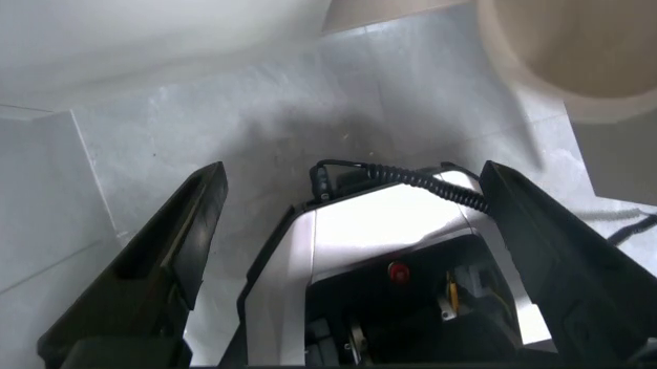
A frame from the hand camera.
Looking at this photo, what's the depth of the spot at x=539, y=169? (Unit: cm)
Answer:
About 76.0 cm
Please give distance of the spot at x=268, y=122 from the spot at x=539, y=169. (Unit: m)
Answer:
About 0.605 m
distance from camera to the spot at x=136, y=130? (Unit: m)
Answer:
About 0.634 m
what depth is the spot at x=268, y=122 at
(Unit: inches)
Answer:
About 26.2 in
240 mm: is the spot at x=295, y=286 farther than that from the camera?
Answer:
Yes
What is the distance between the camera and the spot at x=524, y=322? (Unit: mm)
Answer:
About 490 mm
